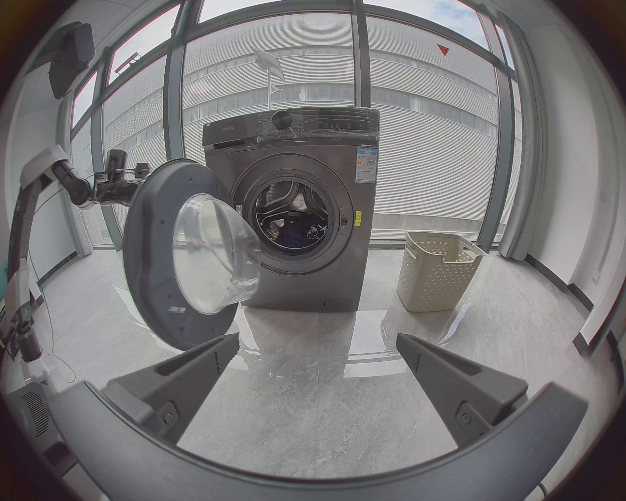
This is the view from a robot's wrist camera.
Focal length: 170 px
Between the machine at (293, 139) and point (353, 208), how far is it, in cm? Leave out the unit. 29.2
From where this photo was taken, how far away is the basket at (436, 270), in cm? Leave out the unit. 63.5
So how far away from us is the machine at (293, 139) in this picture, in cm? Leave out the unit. 45.8
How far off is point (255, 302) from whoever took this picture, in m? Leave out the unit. 0.799
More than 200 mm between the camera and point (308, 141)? Yes.
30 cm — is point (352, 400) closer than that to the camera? No.
